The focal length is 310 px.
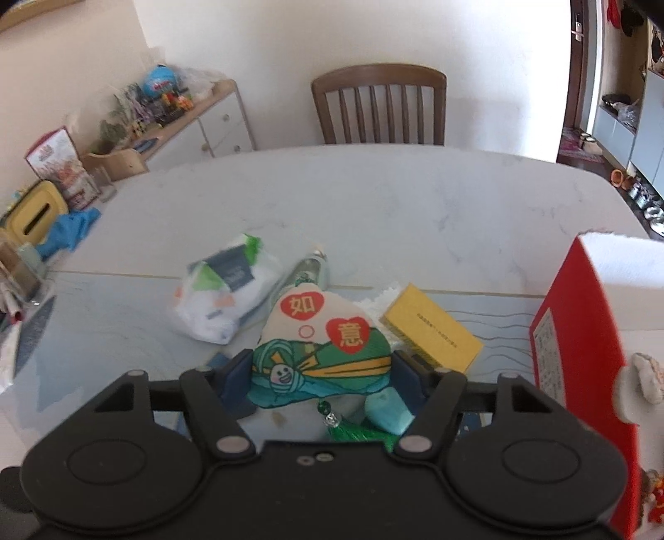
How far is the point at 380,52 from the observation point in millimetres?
794

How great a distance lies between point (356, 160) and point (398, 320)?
0.31 m

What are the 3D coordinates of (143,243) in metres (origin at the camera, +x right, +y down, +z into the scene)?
(-0.274, -0.061, 0.403)

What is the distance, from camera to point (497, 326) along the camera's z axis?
228 mm

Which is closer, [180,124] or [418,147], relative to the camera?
[418,147]

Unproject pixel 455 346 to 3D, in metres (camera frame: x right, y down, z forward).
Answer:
(0.082, 0.039, 0.184)

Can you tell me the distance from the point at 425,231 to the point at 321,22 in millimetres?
905

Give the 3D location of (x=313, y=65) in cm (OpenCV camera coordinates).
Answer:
(-4.6, -74.9, 87.1)

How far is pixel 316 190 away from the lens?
1.293 feet

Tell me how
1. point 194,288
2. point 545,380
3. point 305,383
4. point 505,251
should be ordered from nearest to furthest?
1. point 305,383
2. point 545,380
3. point 194,288
4. point 505,251

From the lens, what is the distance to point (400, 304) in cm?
19.2

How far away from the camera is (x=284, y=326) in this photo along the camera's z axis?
0.12 metres

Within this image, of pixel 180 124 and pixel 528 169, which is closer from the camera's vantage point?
pixel 528 169

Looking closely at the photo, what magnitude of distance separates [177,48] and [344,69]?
2.229 ft

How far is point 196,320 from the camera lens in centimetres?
24.4

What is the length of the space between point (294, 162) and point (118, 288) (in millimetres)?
316

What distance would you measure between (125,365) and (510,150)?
1.28 m

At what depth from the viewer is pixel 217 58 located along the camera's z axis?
2.865 feet

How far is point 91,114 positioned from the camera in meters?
0.62

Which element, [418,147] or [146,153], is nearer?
[418,147]

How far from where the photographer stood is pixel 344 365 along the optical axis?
11.6 centimetres

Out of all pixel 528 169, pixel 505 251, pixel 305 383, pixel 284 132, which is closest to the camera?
pixel 305 383

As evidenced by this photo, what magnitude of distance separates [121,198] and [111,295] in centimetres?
32.3
